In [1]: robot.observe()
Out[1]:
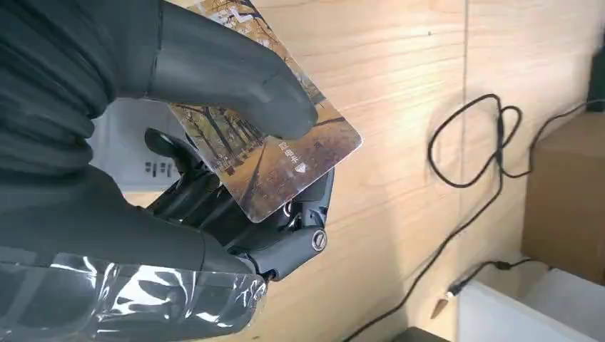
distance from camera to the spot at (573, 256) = 488 mm
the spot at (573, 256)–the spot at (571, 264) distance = 17 mm
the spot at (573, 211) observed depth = 468 mm
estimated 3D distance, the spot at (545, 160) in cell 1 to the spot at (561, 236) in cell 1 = 130 mm
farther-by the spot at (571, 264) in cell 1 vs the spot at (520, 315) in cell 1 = 109 mm
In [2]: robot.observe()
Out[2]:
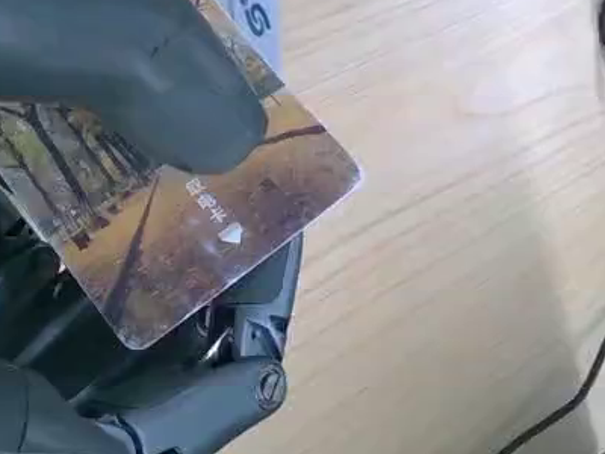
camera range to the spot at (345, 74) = 244 mm
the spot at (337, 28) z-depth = 239 mm
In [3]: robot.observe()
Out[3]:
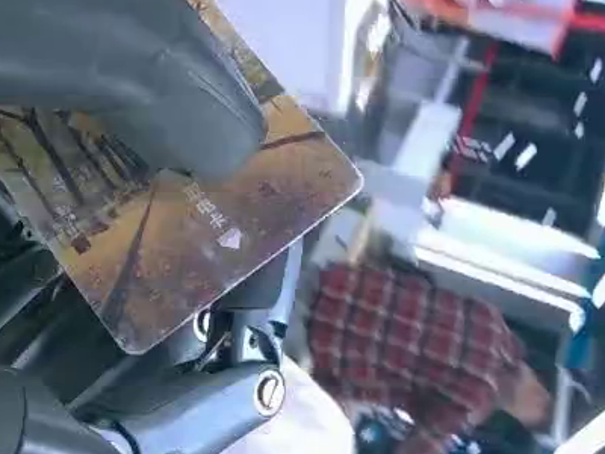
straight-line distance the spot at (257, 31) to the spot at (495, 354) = 1733 mm
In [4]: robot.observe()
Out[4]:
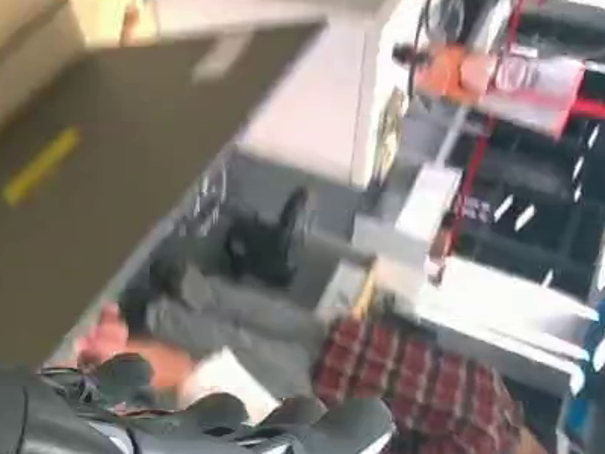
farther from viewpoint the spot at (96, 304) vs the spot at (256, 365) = the spot at (256, 365)
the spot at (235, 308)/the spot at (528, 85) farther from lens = the spot at (235, 308)
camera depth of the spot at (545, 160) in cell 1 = 484 mm
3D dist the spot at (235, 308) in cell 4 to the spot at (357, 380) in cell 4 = 506 mm
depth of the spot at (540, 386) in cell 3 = 2130 mm
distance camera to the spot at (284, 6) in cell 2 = 225 mm
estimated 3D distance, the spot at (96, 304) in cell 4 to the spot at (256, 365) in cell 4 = 1857 mm
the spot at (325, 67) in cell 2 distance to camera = 238 mm
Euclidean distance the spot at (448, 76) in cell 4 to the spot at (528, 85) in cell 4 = 84 mm
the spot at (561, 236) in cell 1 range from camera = 494 mm
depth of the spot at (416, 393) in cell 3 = 2170 mm
